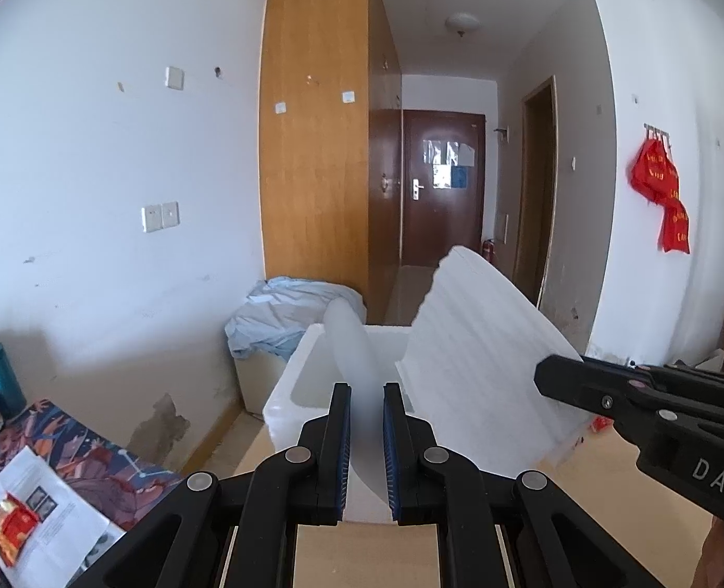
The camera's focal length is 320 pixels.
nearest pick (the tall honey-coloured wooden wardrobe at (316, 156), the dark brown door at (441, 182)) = tall honey-coloured wooden wardrobe
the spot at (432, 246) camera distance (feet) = 13
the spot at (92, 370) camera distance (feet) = 2
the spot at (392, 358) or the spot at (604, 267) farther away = spot at (604, 267)
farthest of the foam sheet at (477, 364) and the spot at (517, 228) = spot at (517, 228)
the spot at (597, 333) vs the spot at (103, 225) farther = spot at (597, 333)
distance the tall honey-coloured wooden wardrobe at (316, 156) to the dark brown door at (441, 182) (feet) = 9
